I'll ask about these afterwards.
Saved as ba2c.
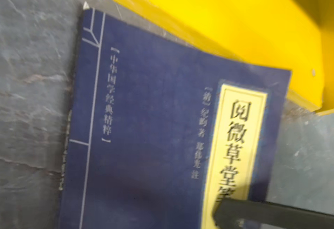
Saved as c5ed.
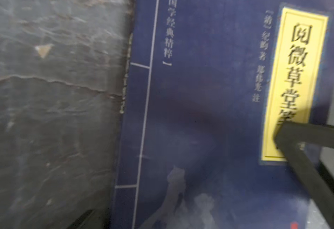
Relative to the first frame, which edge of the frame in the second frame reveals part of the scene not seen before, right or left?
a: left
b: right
a
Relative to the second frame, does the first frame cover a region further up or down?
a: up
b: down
a
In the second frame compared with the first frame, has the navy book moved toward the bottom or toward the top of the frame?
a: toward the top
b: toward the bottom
a
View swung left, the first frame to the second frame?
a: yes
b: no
a
